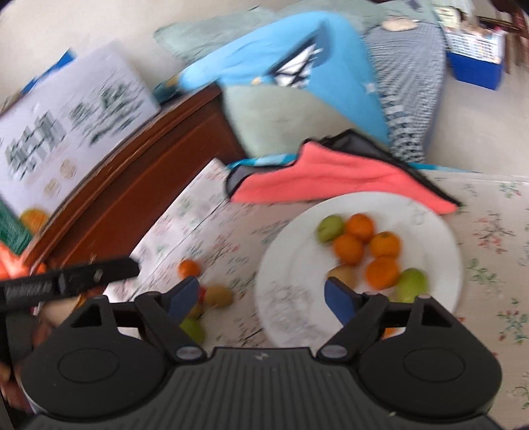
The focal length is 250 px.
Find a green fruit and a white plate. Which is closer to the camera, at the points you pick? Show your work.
Green fruit: pixel (331, 227), depth ≈ 24.5 cm
White plate: pixel (294, 314), depth ≈ 21.4 cm
Depths: 21.4 < 24.5
Answer: white plate
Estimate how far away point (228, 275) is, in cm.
29.4
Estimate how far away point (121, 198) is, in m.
0.363
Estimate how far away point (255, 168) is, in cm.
39.7
